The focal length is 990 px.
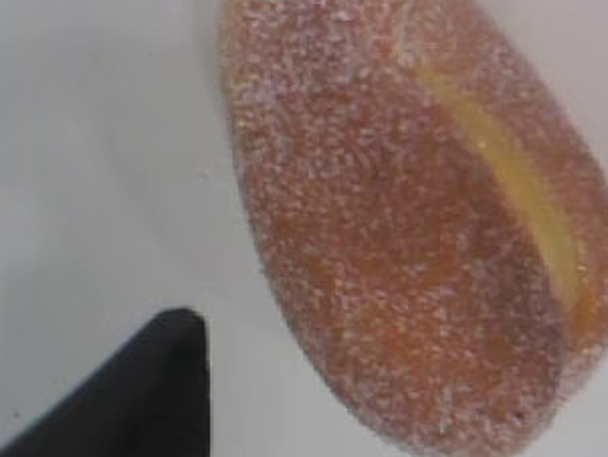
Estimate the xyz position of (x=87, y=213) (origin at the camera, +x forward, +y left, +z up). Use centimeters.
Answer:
(20.9, 4.4, 0.3)

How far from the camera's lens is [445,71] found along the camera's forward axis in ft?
0.516

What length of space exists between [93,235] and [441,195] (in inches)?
3.35

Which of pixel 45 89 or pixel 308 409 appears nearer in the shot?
pixel 45 89

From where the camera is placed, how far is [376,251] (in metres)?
0.156

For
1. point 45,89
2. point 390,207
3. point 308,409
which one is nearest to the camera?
point 390,207

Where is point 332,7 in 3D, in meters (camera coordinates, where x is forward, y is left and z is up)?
(0.160, -0.004, 0.036)

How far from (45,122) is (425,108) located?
0.083 meters

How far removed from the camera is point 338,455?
0.240m

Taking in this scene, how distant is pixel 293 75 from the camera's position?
15.8cm

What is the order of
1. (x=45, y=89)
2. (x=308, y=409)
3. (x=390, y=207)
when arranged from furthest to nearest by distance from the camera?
(x=308, y=409), (x=45, y=89), (x=390, y=207)

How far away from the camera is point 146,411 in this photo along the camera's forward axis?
0.098 meters

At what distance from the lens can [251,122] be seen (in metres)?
0.161

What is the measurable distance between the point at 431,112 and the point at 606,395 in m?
0.119

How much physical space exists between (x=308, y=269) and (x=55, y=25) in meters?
0.074

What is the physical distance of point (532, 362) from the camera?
0.168 metres

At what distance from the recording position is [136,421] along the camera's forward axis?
96 millimetres

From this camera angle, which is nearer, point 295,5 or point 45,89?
point 295,5

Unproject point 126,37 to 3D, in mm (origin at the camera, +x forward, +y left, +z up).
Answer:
(196, 35, 37)

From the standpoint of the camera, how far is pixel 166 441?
0.105 m

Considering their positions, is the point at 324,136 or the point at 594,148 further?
the point at 594,148
